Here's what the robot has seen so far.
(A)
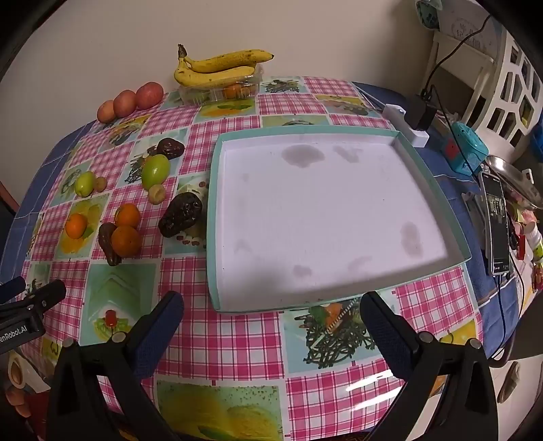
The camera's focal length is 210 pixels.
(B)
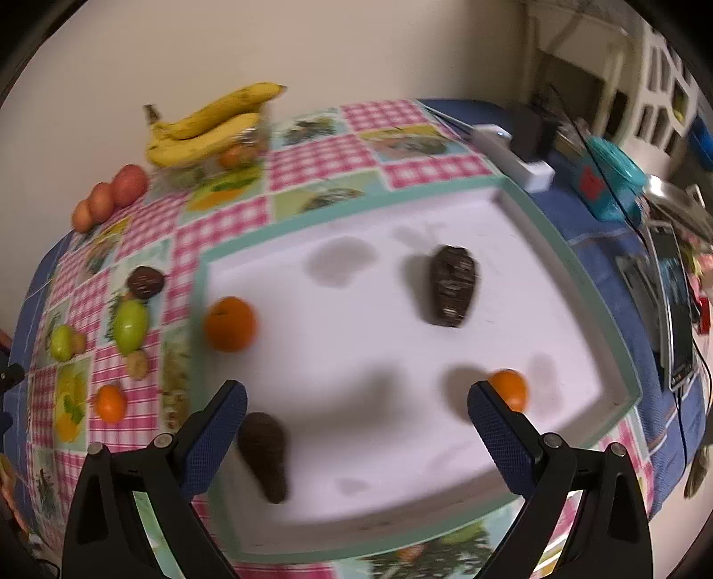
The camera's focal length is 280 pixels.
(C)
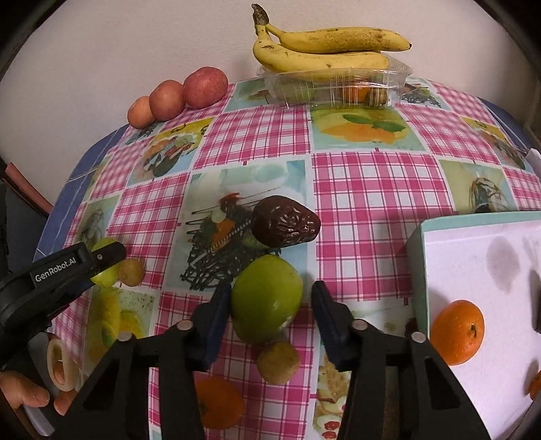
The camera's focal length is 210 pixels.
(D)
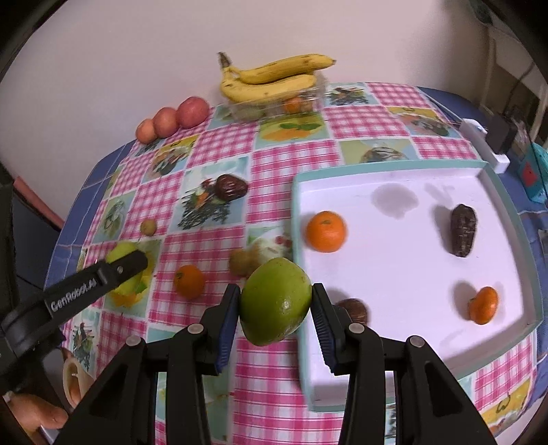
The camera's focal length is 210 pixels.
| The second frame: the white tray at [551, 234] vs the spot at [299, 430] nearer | spot at [299, 430] |
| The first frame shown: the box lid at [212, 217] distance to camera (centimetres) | 19.6 |
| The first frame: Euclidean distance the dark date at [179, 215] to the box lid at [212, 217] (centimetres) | 3.9 |
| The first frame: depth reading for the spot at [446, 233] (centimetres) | 20.0 |
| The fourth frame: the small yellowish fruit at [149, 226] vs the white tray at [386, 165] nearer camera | white tray |
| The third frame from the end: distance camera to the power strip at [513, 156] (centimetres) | 23.8 |
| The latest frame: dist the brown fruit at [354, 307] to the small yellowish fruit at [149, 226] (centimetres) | 27.2 |
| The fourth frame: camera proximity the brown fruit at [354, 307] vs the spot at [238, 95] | brown fruit at [354, 307] |
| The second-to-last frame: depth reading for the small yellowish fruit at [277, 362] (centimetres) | 9.2 |
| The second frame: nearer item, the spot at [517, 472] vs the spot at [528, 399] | spot at [517, 472] |
